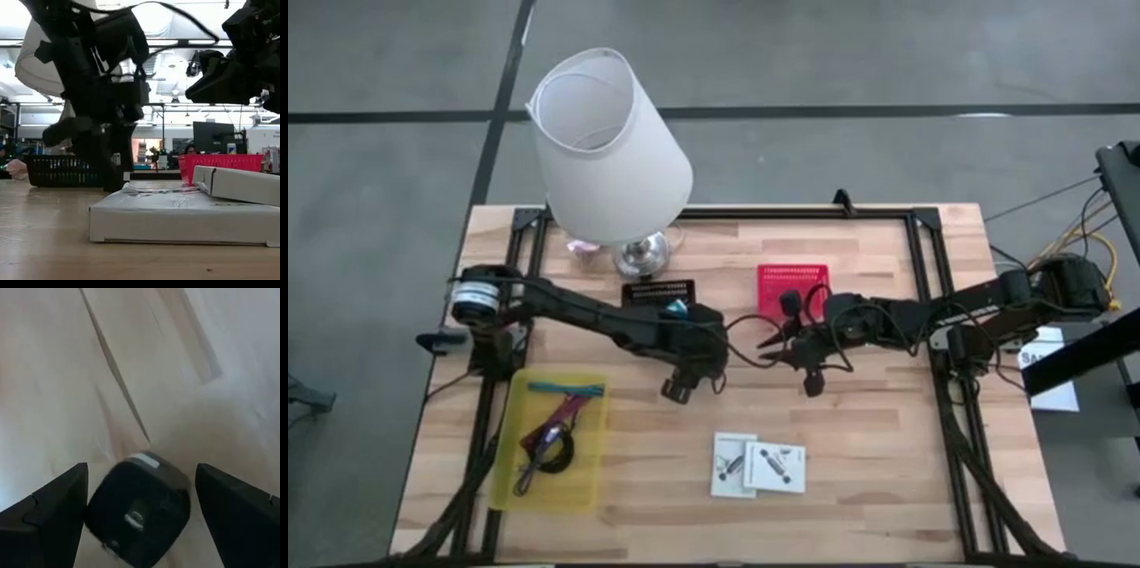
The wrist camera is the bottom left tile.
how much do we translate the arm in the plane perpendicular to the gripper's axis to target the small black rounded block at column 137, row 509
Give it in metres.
Left by 0.004 m, down by 0.000 m.
